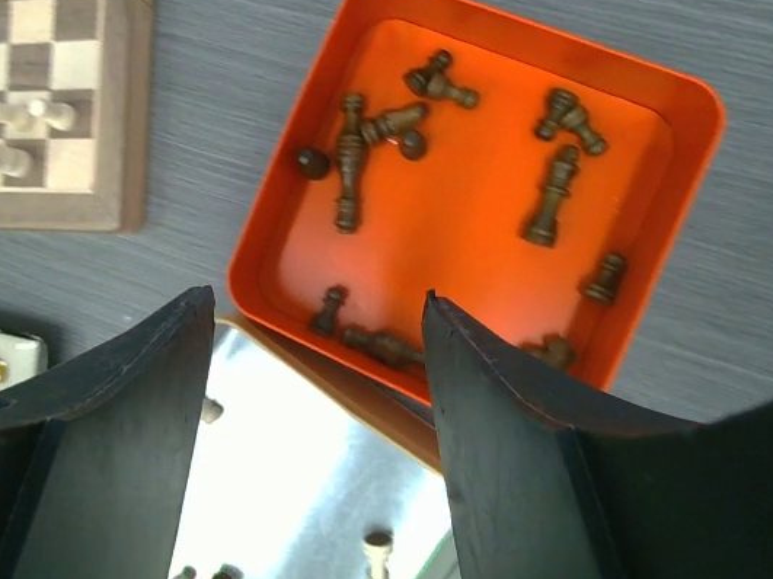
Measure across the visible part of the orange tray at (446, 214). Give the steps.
True size ≈ 18.5 cm
Edges: (287, 124), (656, 282)
Apparent size = √((656 - 287)² + (282 - 124)²) = 401 px
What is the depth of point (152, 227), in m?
0.35
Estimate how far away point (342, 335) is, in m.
0.33
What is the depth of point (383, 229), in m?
0.33
